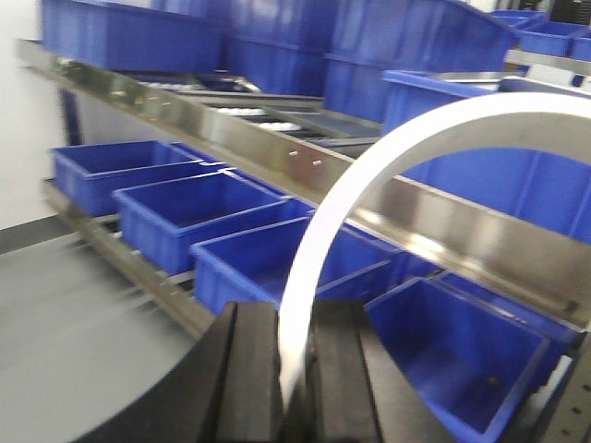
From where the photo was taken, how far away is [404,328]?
1.25 m

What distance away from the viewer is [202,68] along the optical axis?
58.95 inches

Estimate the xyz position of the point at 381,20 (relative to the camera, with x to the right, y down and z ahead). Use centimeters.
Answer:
(24.2, -43.1, 110.5)

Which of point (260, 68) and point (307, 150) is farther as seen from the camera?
point (260, 68)

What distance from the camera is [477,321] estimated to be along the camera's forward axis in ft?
4.04

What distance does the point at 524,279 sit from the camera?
59.9 centimetres

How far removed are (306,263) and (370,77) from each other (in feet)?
3.72

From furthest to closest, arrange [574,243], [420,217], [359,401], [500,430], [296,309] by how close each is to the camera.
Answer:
[500,430] > [420,217] > [574,243] > [296,309] > [359,401]

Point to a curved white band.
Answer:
[369,157]

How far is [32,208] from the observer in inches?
83.27

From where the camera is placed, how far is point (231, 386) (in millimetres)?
81

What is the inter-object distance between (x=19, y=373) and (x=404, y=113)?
1465mm

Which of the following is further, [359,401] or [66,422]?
[66,422]

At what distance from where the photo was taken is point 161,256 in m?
1.40

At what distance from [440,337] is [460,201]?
764 mm

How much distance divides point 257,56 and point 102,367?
3.724ft

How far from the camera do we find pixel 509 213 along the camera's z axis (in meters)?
0.59

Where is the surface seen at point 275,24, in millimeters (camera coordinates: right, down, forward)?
(-16, -526, 1376)
